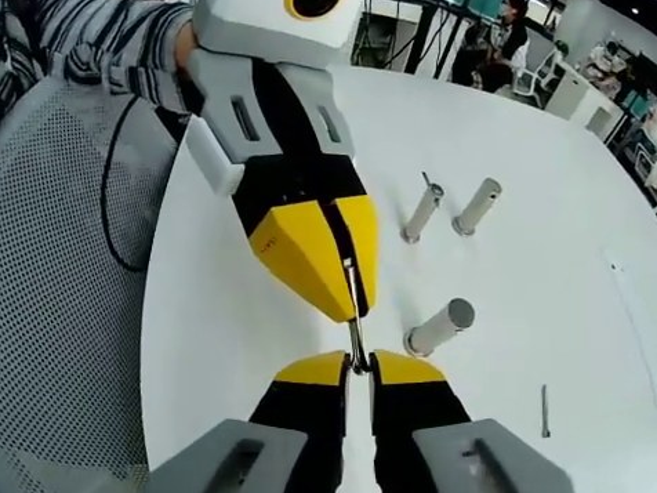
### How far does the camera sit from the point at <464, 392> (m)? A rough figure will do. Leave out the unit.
0.19

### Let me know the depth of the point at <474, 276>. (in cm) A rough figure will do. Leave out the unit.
25

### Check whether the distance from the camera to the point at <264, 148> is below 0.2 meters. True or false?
true

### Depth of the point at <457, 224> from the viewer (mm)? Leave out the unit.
275

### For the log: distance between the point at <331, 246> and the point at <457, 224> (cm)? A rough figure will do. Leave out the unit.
22

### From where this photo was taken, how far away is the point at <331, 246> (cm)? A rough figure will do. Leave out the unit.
10

